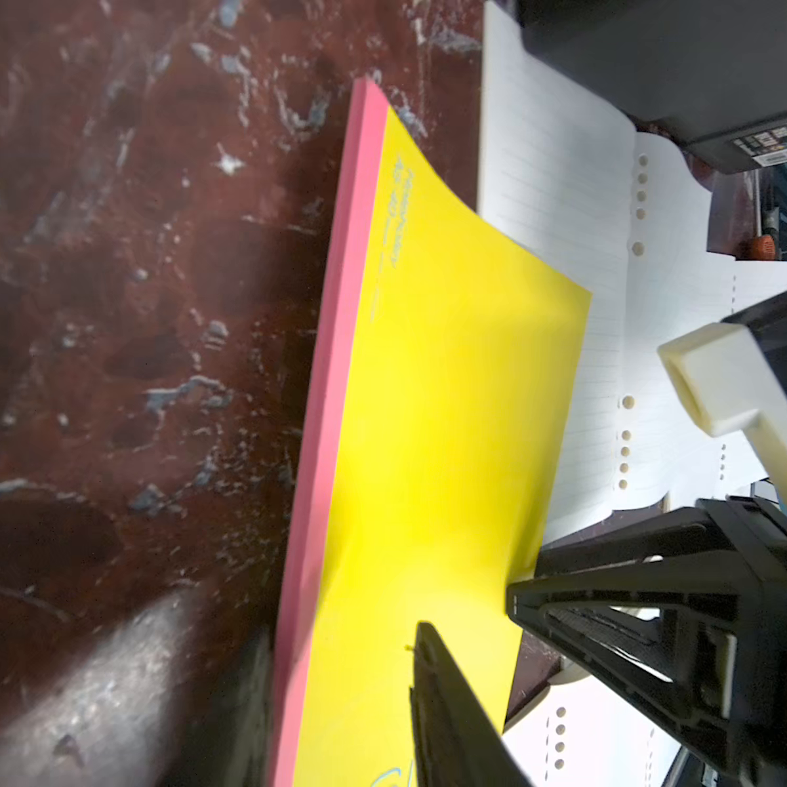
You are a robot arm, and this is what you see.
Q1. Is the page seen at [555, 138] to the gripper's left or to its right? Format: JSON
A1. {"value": "right"}

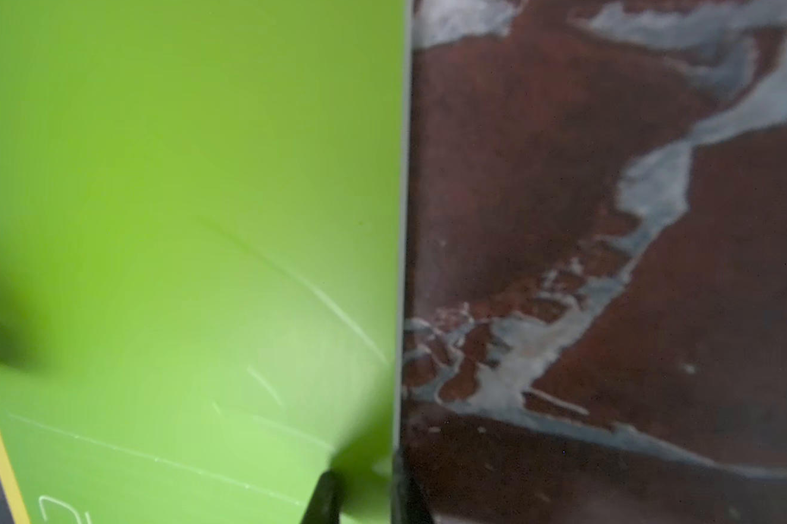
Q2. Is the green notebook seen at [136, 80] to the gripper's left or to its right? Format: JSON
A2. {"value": "left"}

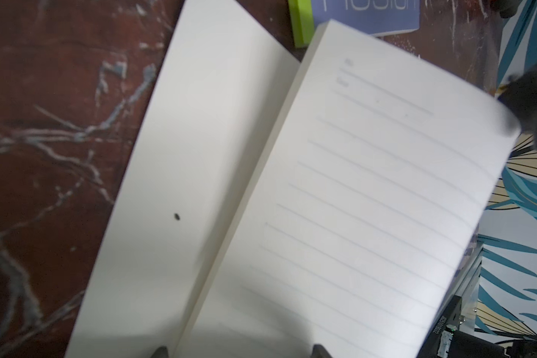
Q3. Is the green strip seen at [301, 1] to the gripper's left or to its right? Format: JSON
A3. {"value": "right"}

